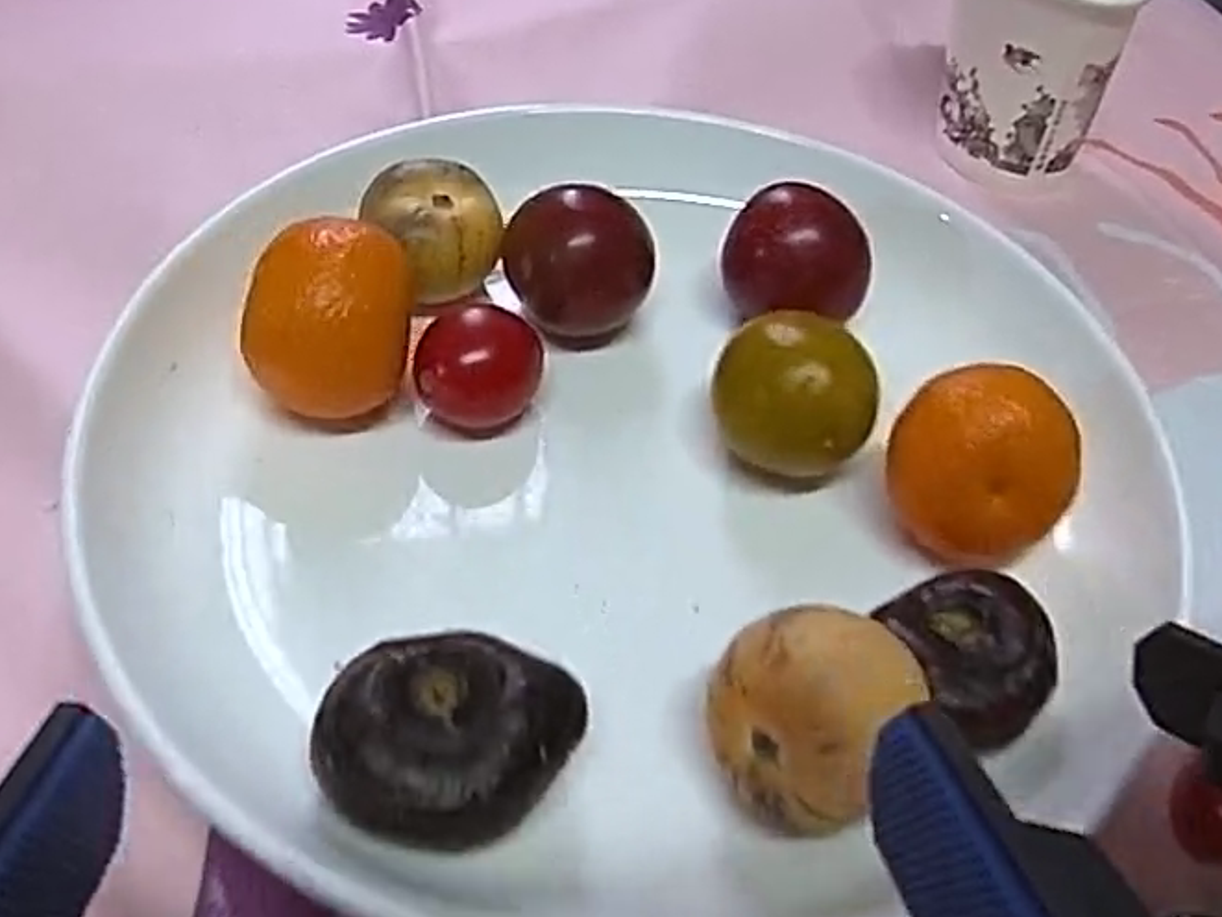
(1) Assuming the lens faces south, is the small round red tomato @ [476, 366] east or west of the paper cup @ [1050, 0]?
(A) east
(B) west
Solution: A
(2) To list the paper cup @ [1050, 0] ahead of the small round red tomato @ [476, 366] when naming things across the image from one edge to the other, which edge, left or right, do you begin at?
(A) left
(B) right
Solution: B
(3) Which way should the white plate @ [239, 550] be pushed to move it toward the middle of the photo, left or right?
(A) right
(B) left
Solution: A
